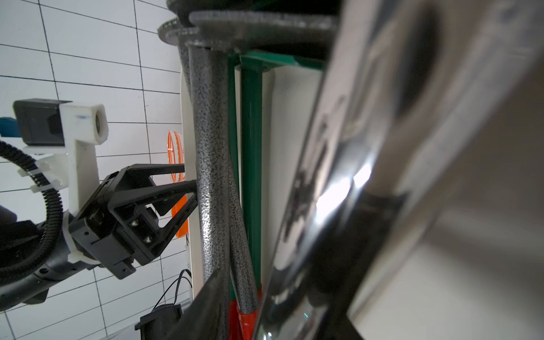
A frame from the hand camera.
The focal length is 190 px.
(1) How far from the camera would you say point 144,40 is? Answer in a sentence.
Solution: The z-distance from the camera to point 144,40 is 48.4 cm.
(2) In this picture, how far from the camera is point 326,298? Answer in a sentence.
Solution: Seen from the camera, point 326,298 lies at a depth of 7.6 cm.
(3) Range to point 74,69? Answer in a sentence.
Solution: From the viewpoint of this photo, point 74,69 is 43.7 cm away.
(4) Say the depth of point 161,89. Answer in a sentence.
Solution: The distance between the camera and point 161,89 comes out to 52.9 cm.
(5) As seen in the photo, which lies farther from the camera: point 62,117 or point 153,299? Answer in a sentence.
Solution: When point 62,117 and point 153,299 are compared by camera distance, the farther is point 153,299.
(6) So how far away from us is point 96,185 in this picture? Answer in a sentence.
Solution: Point 96,185 appears at a camera distance of 20.4 cm.
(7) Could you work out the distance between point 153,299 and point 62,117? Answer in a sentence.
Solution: Point 153,299 and point 62,117 are 73.0 cm apart.
